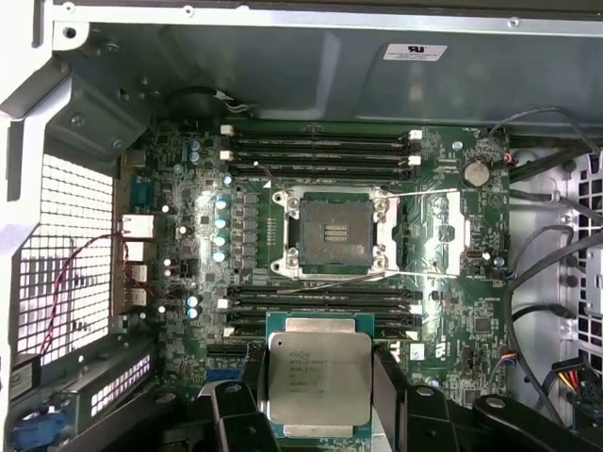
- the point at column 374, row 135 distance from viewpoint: 0.303 metres.
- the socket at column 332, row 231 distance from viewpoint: 0.302 metres.
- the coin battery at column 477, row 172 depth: 0.301 metres.
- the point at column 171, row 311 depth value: 0.301 metres.
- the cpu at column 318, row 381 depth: 0.151 metres.
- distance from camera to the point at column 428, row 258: 0.304 metres.
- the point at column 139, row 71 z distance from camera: 0.224 metres.
